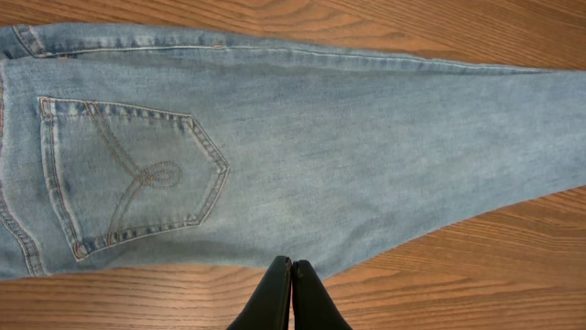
- Which way is the back pocket from the fingertips, left or right, and how far? (in mm) Count right as positive.
= -160
- How much distance separates the camera from the back pocket? (in mm)
= 288
